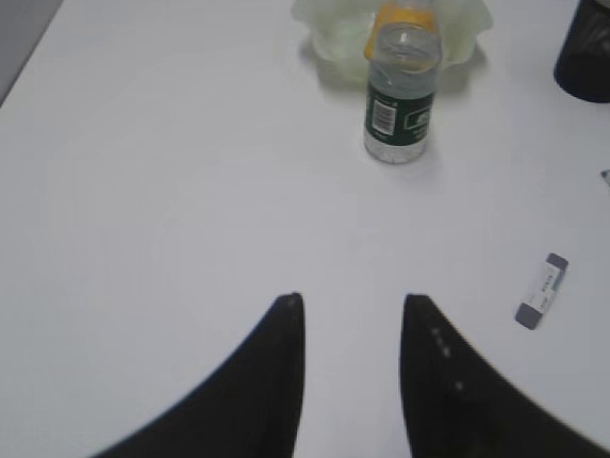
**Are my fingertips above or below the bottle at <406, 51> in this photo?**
below

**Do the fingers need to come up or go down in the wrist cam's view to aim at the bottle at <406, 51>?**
up

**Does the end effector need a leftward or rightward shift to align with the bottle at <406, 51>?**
right

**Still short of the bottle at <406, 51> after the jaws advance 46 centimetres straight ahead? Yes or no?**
no

